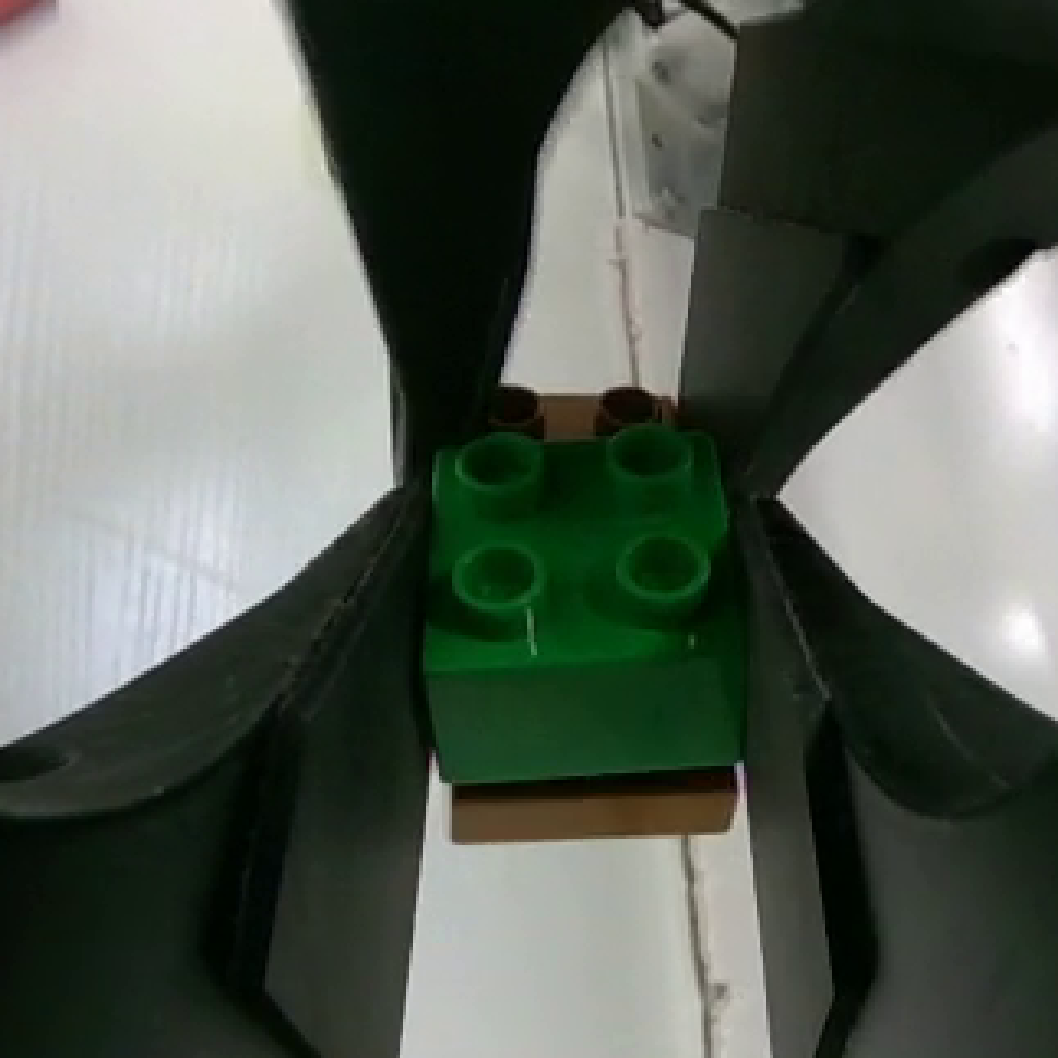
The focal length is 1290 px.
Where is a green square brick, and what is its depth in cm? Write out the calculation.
Position in the image: (587, 594)
Edge pixels: (574, 443), (590, 773)
Size in the image = √((590 - 574)² + (773 - 443)²) = 330 px
True size ≈ 3.5 cm
Distance from the camera = focal length · true size / size in the image = 1290 · 3.5 / 330 = 13.7 cm
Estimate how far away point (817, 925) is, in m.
0.077
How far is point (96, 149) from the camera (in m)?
0.365
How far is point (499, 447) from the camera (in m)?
0.138
